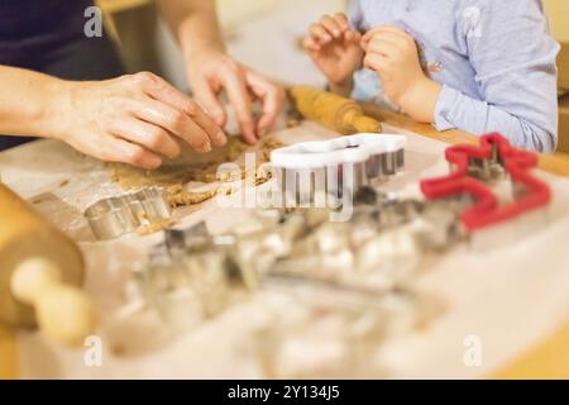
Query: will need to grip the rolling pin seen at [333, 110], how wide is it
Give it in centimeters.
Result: ~3.9 cm.
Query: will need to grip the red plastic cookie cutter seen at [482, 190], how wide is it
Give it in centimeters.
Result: ~8.8 cm.
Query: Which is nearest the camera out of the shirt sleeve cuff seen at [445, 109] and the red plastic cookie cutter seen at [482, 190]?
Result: The red plastic cookie cutter.
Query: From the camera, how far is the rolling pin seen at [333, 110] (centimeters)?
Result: ~116.0 cm.
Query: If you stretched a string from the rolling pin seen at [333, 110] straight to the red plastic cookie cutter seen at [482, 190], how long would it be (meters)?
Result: ~0.295 m.
